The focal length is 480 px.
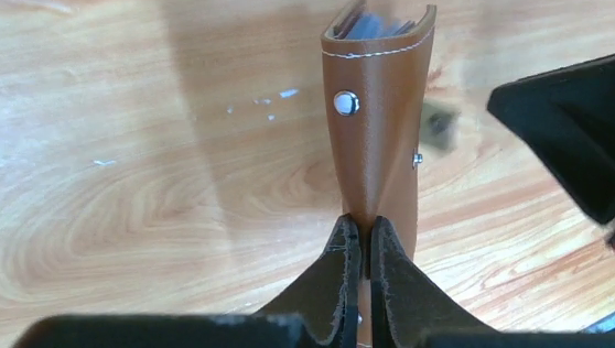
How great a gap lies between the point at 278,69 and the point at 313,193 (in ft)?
0.195

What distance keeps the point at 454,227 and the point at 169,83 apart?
0.168 m

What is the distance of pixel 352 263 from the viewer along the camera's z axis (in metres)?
0.105

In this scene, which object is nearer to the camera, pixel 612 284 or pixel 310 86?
pixel 310 86

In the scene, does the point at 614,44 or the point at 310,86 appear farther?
the point at 614,44

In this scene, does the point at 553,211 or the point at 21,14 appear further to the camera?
the point at 553,211

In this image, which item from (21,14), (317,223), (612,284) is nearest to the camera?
(21,14)

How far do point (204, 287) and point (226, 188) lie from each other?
46 mm

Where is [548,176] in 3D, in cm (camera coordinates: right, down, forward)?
(15.2, 0.2, 28.3)

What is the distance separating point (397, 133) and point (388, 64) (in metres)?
0.020

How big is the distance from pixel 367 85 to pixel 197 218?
12.0 centimetres

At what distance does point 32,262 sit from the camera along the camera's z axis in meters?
0.194

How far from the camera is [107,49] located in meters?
0.187

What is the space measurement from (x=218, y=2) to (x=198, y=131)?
5.3cm

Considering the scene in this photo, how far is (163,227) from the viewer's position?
208mm

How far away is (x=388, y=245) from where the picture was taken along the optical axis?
0.383 ft

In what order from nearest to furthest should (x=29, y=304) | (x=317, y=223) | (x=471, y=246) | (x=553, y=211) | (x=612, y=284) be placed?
(x=29, y=304) → (x=317, y=223) → (x=471, y=246) → (x=553, y=211) → (x=612, y=284)

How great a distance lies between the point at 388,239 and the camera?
121mm

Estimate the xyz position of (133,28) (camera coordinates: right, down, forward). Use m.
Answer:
(-0.064, -0.055, 0.188)

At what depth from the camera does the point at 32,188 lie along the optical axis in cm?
18.9

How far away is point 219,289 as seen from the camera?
0.223m

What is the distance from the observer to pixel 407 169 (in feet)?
0.452

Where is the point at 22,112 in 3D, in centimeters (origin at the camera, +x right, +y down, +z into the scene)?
(-10.0, -2.2, 18.2)
